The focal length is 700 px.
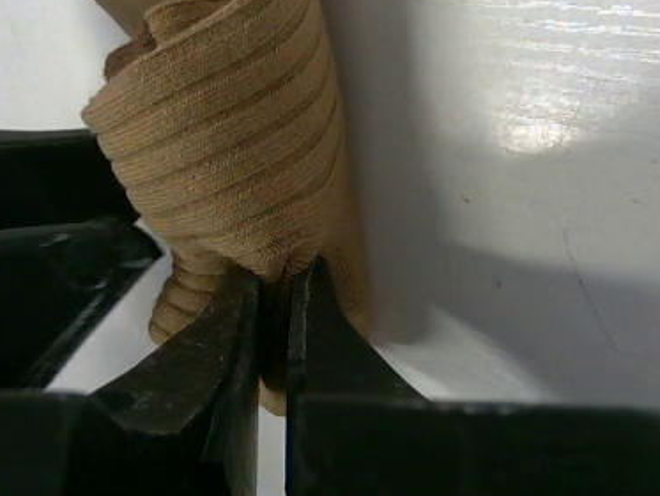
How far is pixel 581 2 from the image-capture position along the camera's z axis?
102 mm

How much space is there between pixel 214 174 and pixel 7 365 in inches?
2.94

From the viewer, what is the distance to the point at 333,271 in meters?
0.145

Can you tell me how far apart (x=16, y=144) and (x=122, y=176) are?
70mm

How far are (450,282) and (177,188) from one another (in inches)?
2.27

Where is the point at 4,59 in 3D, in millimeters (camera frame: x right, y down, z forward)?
(-153, -88, 314)

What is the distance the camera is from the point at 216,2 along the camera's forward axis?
130 millimetres

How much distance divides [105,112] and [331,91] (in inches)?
1.71

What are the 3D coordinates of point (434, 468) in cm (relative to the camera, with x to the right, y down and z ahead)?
(0.5, 1.0, 3.3)

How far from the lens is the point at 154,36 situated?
13.6 centimetres

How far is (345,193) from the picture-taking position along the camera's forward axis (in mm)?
145

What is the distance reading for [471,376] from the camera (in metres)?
0.148

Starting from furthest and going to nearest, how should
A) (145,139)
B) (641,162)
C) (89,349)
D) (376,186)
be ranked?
(89,349) → (376,186) → (145,139) → (641,162)

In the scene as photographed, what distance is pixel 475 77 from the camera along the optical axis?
0.121 m

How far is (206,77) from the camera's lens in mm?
118

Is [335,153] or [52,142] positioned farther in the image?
[52,142]

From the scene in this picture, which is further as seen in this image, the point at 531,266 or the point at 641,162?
the point at 531,266

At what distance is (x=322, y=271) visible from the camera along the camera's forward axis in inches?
5.31

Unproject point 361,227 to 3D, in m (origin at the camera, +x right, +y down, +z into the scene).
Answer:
(0.007, -0.005, 0.156)

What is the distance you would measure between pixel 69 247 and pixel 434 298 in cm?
7.7

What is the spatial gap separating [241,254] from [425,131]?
42 millimetres

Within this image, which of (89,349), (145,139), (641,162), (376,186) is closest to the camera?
(641,162)

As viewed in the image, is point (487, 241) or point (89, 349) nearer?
point (487, 241)
